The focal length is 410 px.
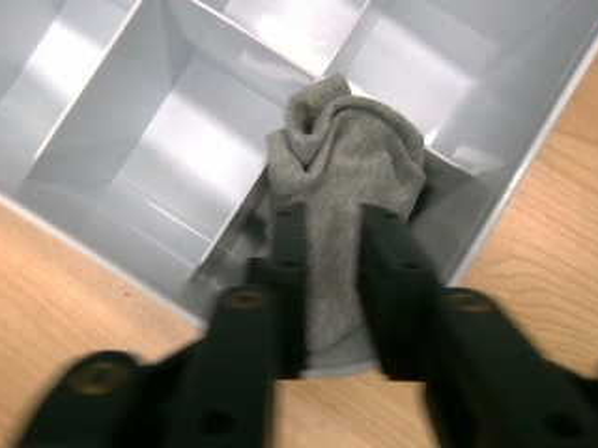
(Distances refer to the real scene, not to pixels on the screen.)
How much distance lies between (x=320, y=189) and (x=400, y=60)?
0.12 meters

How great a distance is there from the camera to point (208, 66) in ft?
0.59

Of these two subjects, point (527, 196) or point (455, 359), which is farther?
point (527, 196)

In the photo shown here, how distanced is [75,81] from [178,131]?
0.05m

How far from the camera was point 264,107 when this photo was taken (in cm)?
18.1

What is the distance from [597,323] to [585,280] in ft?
0.07

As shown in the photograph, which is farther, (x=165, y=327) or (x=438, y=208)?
(x=165, y=327)

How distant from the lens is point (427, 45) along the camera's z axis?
185 mm

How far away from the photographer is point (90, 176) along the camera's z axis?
0.523 ft

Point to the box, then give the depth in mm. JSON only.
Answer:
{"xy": [92, 178], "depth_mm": 161}

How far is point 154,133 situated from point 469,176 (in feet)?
0.43

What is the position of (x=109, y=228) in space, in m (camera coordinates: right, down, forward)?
(-0.061, 0.001, 0.131)

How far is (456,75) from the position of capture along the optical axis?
18.5cm

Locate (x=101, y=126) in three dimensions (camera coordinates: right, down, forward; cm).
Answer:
(-7.2, -3.6, 14.7)

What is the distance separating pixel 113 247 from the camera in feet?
0.38

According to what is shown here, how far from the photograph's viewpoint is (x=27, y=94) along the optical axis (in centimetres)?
17.9

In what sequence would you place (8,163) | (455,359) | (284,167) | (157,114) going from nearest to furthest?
(455,359) → (284,167) → (8,163) → (157,114)

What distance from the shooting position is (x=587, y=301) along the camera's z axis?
0.19m

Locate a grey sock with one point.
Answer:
[342,178]
